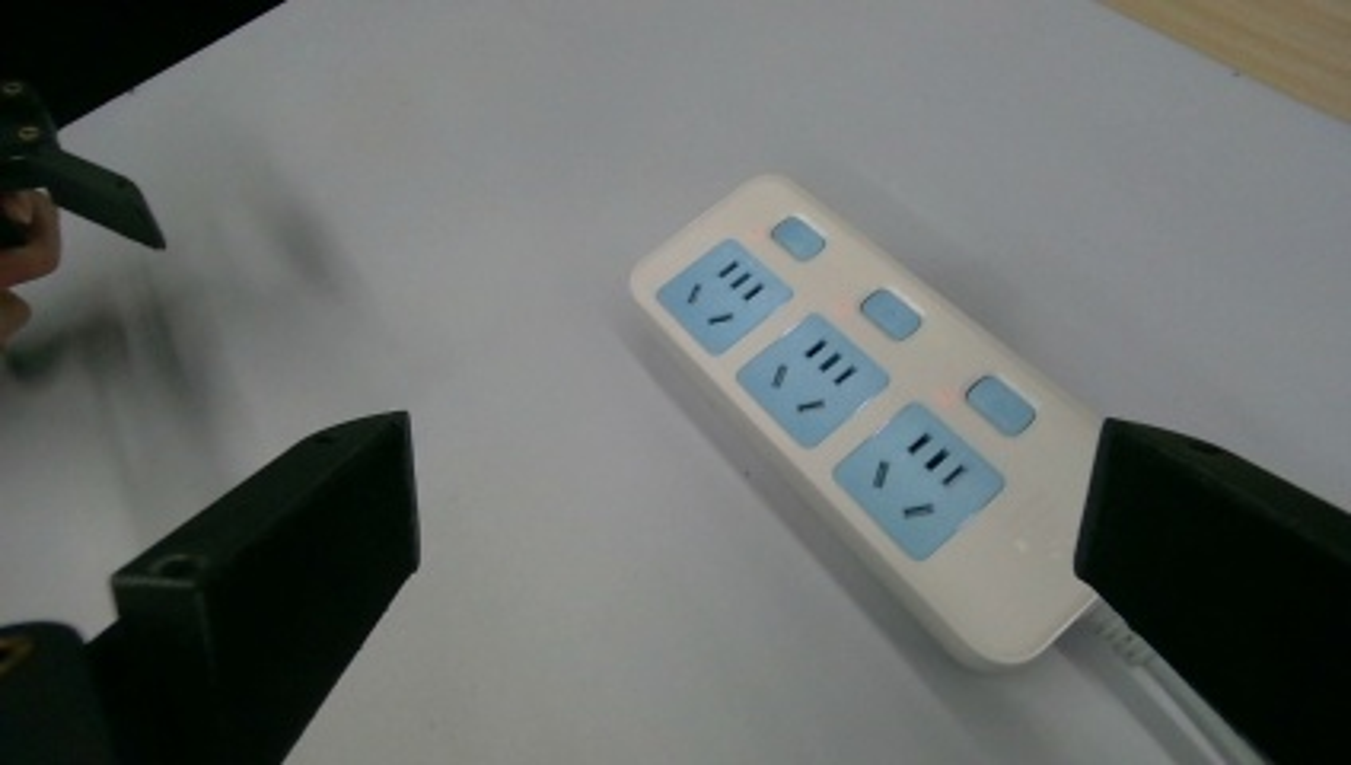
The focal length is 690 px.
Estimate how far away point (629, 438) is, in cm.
24.2
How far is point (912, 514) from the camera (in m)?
0.183
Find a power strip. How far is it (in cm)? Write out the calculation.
Pixel: (858, 396)
Edge pixels: (714, 207), (1088, 603)
Size in pixels = sqrt((1088 - 714)^2 + (603 - 207)^2) = 545 px
Actual size ≈ 16.2 cm
Distance from the camera = focal length * actual size / size in pixels = 690 * 16.2 / 545 = 20.5 cm
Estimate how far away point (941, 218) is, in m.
0.254
